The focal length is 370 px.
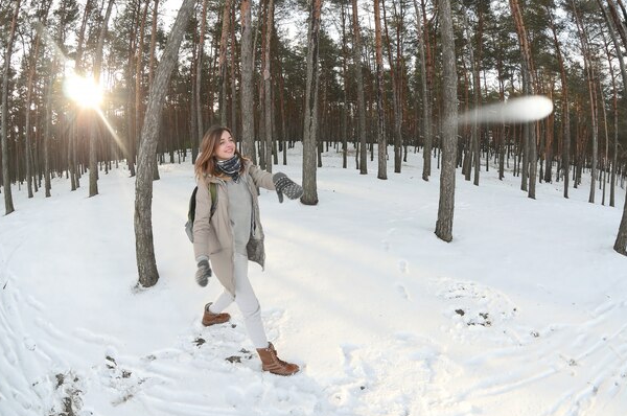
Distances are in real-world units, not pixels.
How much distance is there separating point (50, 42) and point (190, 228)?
75.2ft

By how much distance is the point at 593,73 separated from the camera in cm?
1872

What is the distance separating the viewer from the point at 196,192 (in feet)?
10.7

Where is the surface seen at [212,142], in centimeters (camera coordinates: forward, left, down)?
(321, 88, -57)

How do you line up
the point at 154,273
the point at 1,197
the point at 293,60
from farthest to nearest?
the point at 1,197, the point at 293,60, the point at 154,273

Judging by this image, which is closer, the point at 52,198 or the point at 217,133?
the point at 217,133

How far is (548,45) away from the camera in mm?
18436

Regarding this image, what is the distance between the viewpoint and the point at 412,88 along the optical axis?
1233 inches

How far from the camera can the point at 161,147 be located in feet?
103

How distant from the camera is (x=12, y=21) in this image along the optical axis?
1584 centimetres

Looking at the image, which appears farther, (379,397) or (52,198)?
(52,198)

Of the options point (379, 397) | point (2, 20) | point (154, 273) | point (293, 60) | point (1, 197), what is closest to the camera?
point (379, 397)

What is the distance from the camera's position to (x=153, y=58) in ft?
54.3

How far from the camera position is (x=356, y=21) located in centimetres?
1513

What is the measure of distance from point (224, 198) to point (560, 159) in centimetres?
4385

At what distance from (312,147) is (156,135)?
16.1 ft

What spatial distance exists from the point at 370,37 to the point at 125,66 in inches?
669

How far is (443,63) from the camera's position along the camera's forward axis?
7111 millimetres

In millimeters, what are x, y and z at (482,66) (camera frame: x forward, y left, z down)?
(21101, -9646, -8103)

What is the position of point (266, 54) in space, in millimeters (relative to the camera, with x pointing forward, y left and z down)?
(12024, 1528, -5002)

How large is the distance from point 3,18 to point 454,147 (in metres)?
19.7

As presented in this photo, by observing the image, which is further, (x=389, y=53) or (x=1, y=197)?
(x=1, y=197)

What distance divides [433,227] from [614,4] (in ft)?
22.3
